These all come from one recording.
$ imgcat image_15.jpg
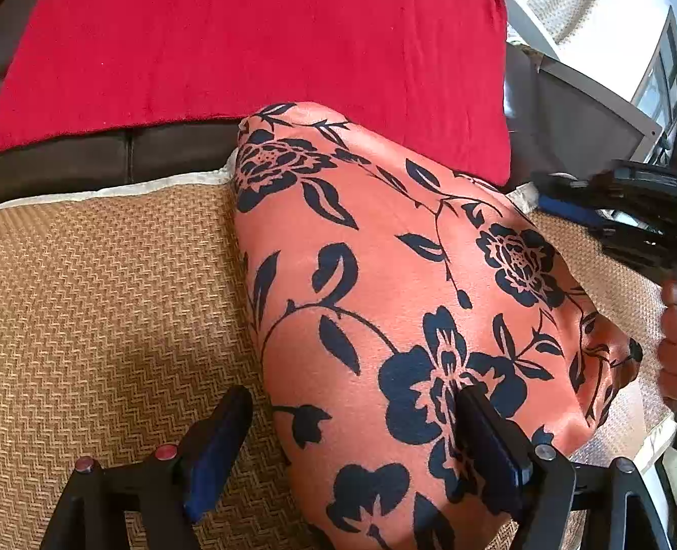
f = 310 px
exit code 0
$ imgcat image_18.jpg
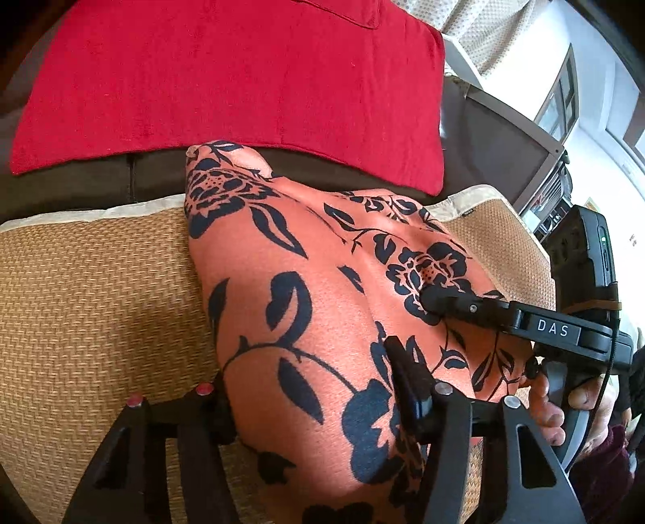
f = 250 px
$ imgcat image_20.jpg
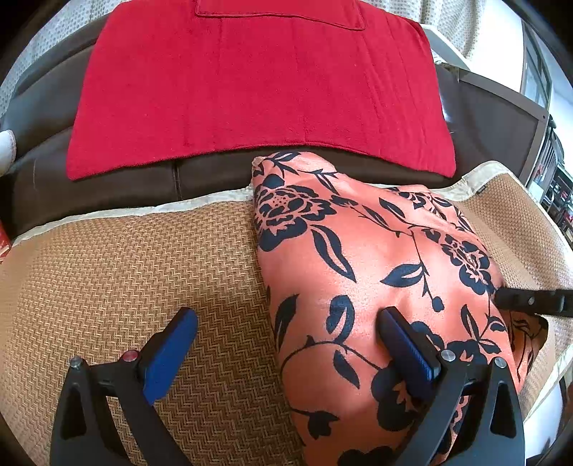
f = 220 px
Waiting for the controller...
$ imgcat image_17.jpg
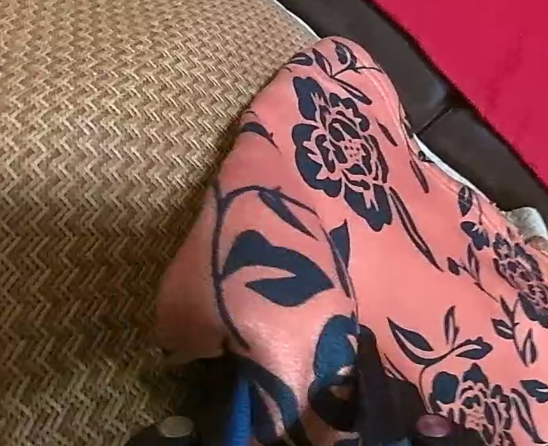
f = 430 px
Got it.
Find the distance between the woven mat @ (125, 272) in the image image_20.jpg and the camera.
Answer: about 184 millimetres
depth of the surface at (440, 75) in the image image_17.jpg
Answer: about 407 millimetres
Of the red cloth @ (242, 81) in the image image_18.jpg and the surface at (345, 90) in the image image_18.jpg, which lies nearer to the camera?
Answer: the red cloth @ (242, 81) in the image image_18.jpg
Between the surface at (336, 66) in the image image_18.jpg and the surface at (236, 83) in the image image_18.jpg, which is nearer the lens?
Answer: the surface at (236, 83) in the image image_18.jpg
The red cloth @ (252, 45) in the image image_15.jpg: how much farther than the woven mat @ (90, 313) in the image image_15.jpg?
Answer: about 136 millimetres
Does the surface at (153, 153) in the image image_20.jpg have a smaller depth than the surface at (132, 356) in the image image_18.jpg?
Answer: no
